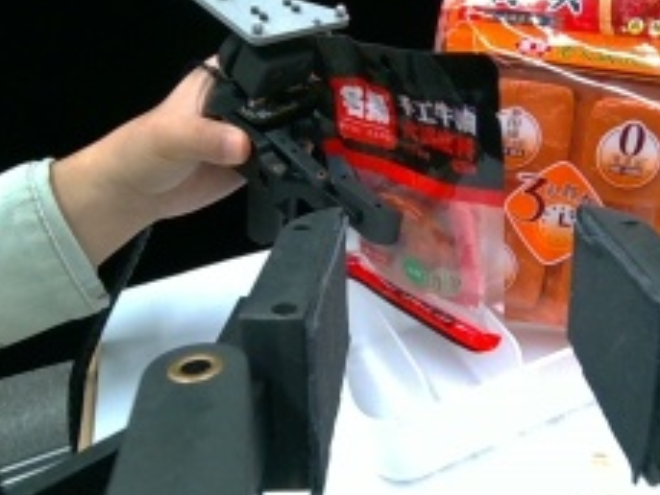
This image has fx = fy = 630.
- the dark red packet at (419, 176) ↔ the surface at (53, 30) distance: 96.8 cm.
- the surface at (206, 15) to the surface at (658, 188) depth separation: 78.4 cm.
- point-to-point distance the surface at (442, 82)–the surface at (240, 105): 13.9 cm.
